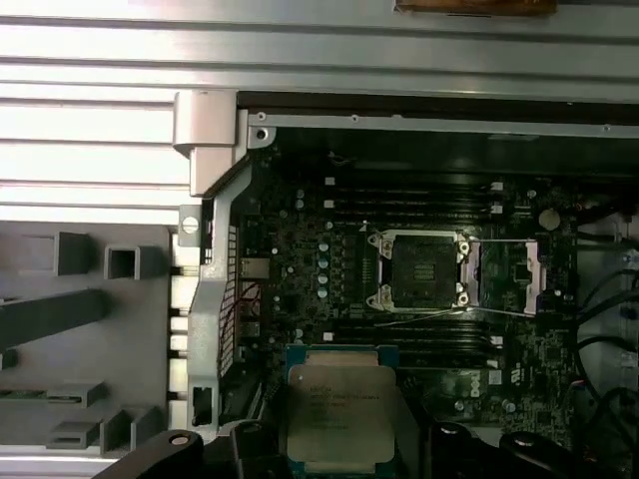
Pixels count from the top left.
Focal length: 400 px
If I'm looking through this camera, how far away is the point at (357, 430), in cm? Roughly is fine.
15 centimetres.
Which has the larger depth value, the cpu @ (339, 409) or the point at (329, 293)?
The point at (329, 293).
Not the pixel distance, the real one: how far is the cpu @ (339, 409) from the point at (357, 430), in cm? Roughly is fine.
1 centimetre.
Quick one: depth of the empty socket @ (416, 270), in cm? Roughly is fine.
36 centimetres.
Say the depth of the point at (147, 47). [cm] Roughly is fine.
38 centimetres.
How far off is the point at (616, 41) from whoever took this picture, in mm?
386 millimetres.
